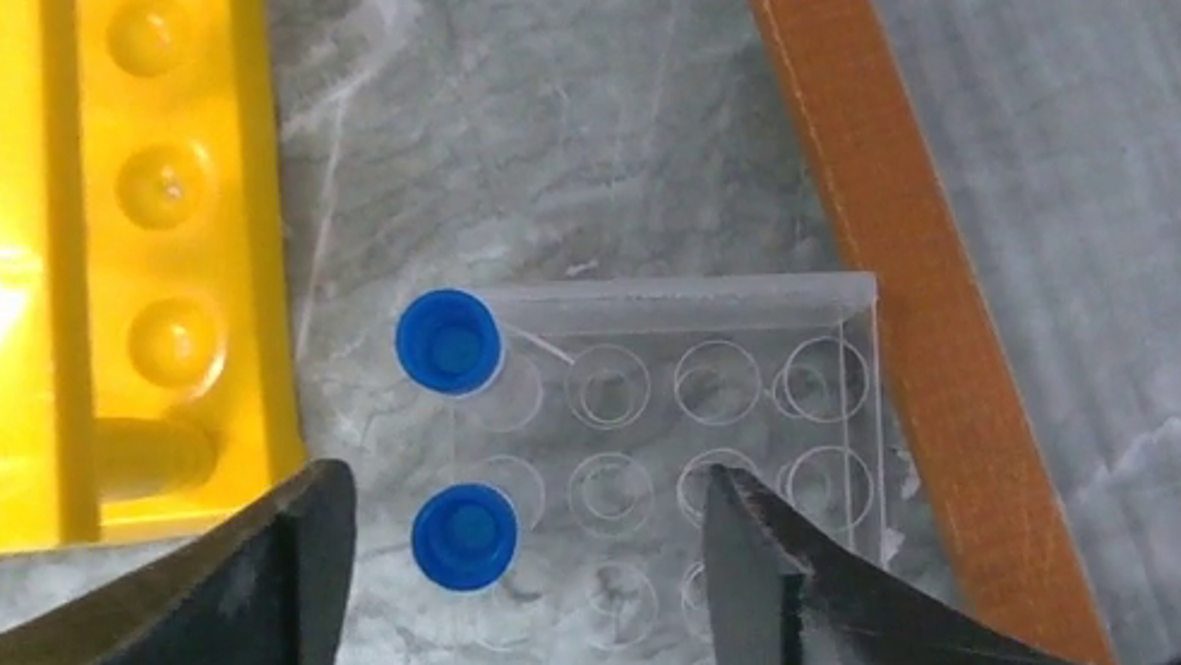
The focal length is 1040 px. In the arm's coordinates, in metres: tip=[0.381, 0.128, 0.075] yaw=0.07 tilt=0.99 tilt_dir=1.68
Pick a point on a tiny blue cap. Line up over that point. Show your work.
Tiny blue cap: pixel (462, 538)
Spot straight below the gripper: (560, 493)
Error right in the image: about -0.006 m
Error up in the image: about -0.005 m
Image right, in the arm's axes = (cos(yaw), sin(yaw)) = (cos(0.07), sin(0.07)) = (0.998, 0.070)
Image up, in the arm's axes = (-sin(yaw), cos(yaw)) = (-0.070, 0.998)
Move = error right * image right + error up * image up = -0.006 * (0.998, 0.070) + (-0.005) * (-0.070, 0.998) = (-0.006, -0.005) m
Goal = tip + move = (0.381, 0.128) + (-0.006, -0.005) = (0.375, 0.123) m
Length of the move = sqrt((-0.006)^2 + (-0.005)^2) = 0.008 m
Lined up to begin with (within 0.02 m)? 0.008 < 0.02, so yes
